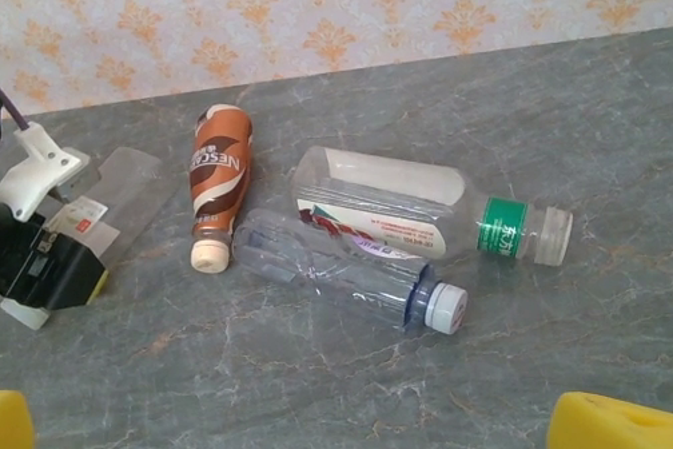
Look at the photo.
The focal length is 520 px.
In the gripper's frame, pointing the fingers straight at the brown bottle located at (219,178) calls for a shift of 6.3 centimetres to the left and 10.0 centimetres down.
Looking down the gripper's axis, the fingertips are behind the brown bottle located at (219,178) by 37.3 centimetres.
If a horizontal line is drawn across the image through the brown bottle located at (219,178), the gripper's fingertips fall below it.
